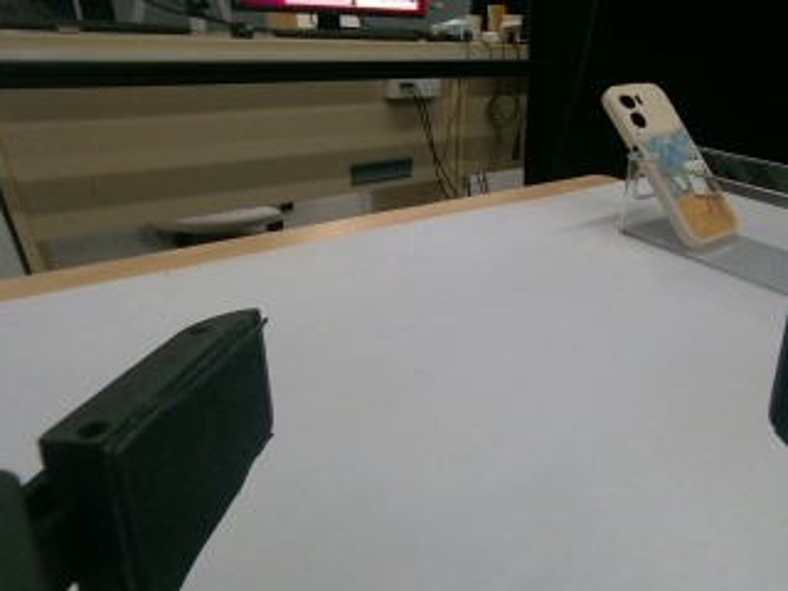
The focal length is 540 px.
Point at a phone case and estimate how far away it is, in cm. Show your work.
Pixel: (639, 107)
Opposite edges: (626, 84), (715, 240)
Size in the image = sqrt((715 - 626)^2 + (240 - 84)^2) = 180 px
True size: about 16.7 cm
Depth = focal length * true size / size in the image = 540 * 16.7 / 180 = 50.1 cm
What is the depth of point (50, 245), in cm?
125.6
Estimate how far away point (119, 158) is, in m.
1.23
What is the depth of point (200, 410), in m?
0.07
